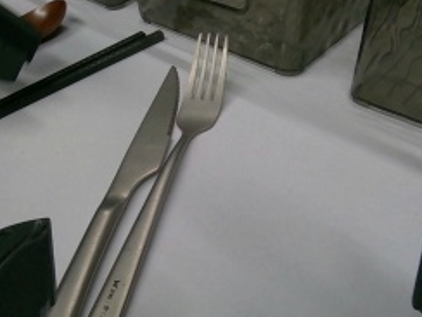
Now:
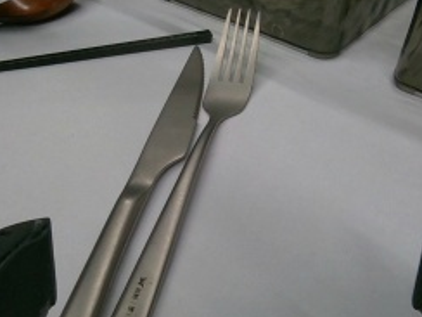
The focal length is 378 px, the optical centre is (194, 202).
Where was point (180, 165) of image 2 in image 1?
[153, 178]
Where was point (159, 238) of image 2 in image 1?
[133, 244]
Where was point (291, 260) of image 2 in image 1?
[249, 262]
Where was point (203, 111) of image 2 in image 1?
[176, 128]
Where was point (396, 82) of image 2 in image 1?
[353, 97]
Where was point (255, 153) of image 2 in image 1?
[222, 165]
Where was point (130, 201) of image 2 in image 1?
[108, 212]
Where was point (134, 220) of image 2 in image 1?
[111, 229]
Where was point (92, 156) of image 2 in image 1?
[75, 171]
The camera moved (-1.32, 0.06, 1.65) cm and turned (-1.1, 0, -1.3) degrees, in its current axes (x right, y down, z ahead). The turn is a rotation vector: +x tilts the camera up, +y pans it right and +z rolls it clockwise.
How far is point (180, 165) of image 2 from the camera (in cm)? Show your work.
Same point in image 1: (153, 178)
Lens distortion: small
With the camera's turn undone = (153, 178) rotated by (1.1, 0, 1.3) degrees = (154, 170)
Shift in x = 154 - 180 = -26 px
Pixels from centre = 154 - 194 = -40 px
Depth = (focal length × move right - pixels from centre × move ahead) / shift = (378 × (-1.32) - (-40) × 1.65) / (-26) = (-498.96 - (-66)) / (-26) = -432.96 / (-26) = 16.7 cm
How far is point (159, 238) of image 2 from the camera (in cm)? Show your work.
Same point in image 1: (133, 244)
Lens distortion: small
With the camera's turn undone = (133, 244) rotated by (1.1, 0, 1.3) degrees = (132, 235)
Shift in x = 132 - 159 = -27 px
Pixels from centre = 132 - 194 = -62 px
Depth = (focal length × move right - pixels from centre × move ahead) / shift = (378 × (-1.32) - (-62) × 1.65) / (-27) = (-498.96 - (-102.3)) / (-27) = -396.66 / (-27) = 14.7 cm
